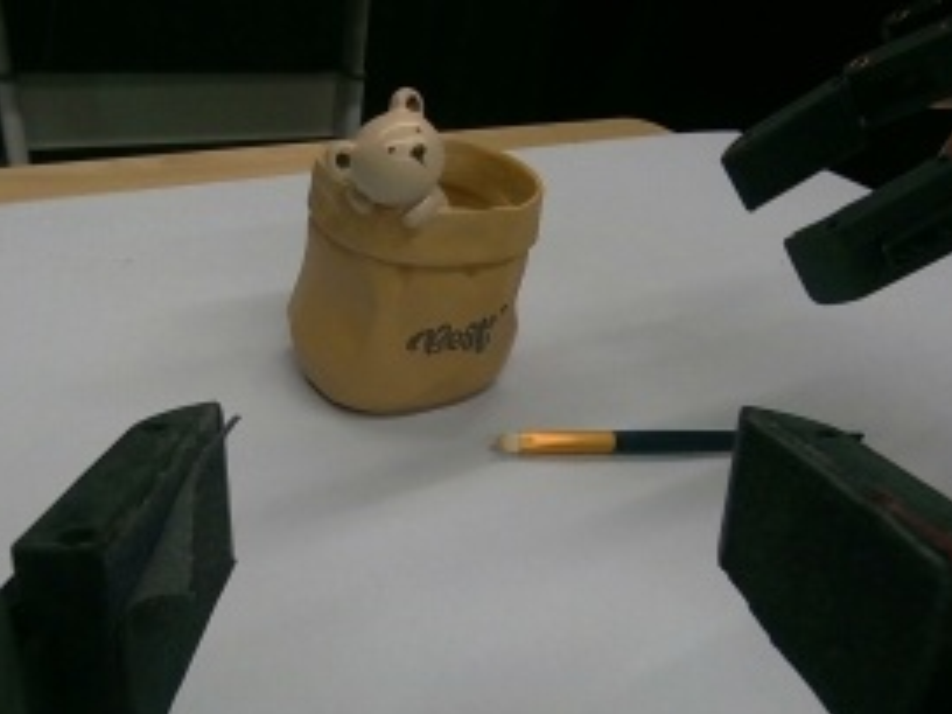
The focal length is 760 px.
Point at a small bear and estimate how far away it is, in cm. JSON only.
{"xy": [390, 159], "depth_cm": 21.0}
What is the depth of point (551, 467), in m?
0.26
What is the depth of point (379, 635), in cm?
19.8
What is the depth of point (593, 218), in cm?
44.4
